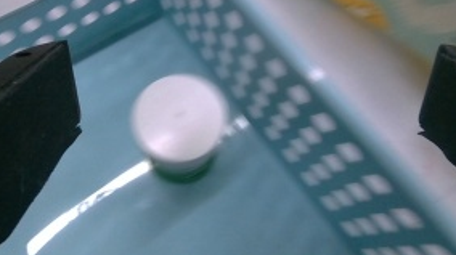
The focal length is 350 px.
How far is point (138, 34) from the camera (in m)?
0.229
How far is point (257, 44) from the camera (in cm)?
15.3
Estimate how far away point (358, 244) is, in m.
0.170
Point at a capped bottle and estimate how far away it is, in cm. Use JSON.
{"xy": [179, 127], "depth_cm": 15.0}
